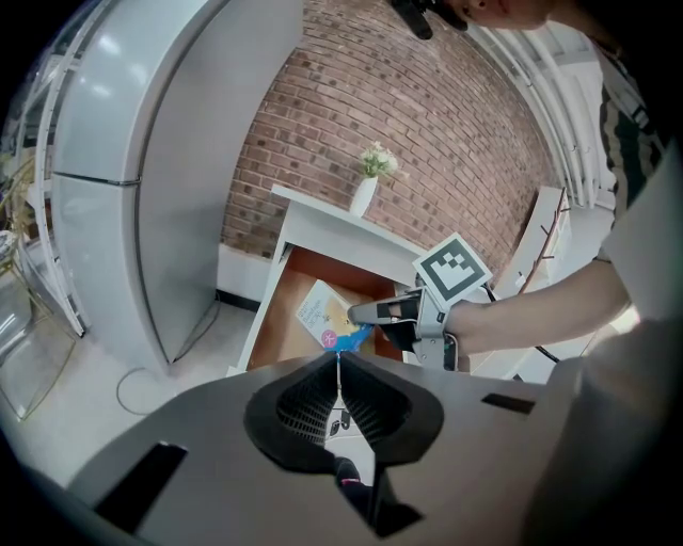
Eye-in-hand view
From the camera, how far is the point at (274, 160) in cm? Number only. 60.2
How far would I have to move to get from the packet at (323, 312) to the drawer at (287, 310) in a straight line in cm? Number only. 11.7
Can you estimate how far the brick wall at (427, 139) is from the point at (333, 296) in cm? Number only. 94.8
